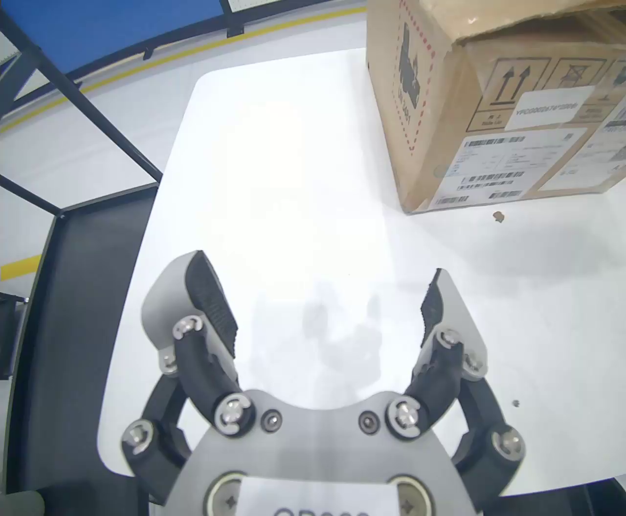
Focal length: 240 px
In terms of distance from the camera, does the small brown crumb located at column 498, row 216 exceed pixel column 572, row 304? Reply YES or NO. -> YES
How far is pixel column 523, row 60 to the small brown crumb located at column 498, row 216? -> 16.2cm
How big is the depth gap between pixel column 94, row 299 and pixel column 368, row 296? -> 28.6cm
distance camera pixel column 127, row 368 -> 23.0cm
